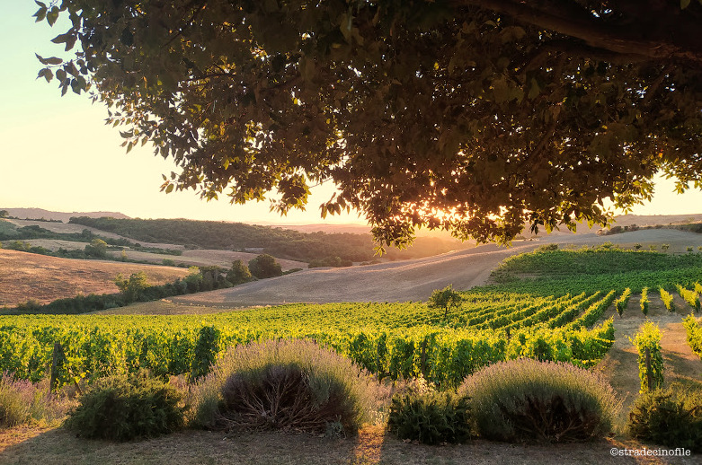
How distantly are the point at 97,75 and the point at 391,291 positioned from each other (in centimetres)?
6828

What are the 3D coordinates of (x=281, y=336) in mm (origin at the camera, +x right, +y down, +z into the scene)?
(-2373, 3559, 15844)

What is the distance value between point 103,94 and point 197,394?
506cm

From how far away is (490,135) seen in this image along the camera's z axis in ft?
22.1

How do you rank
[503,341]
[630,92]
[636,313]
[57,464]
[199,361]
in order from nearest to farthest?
[57,464] → [630,92] → [503,341] → [199,361] → [636,313]

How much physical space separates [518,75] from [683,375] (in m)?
15.0

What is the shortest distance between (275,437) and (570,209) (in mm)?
5956

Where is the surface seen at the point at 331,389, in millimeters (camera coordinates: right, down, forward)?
(-299, 2372, 6988)

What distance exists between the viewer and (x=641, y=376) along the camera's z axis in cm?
1293

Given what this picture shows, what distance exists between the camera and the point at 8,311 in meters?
54.0

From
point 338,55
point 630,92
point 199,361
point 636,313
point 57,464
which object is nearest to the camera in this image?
point 338,55

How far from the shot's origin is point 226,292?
76000 mm

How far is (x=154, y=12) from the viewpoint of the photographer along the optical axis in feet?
12.8

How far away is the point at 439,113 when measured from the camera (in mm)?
5203

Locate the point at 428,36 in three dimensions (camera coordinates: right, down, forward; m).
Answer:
(0.92, -2.34, 5.50)

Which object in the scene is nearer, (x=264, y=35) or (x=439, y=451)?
(x=264, y=35)

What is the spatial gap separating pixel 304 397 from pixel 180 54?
4.96 metres

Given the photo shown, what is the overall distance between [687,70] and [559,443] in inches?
193

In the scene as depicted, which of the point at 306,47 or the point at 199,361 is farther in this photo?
the point at 199,361

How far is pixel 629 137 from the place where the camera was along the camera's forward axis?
15.5ft

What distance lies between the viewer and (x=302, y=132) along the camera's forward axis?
234 inches

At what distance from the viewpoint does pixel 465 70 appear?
20.1 ft

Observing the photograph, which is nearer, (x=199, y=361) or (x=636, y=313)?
(x=199, y=361)
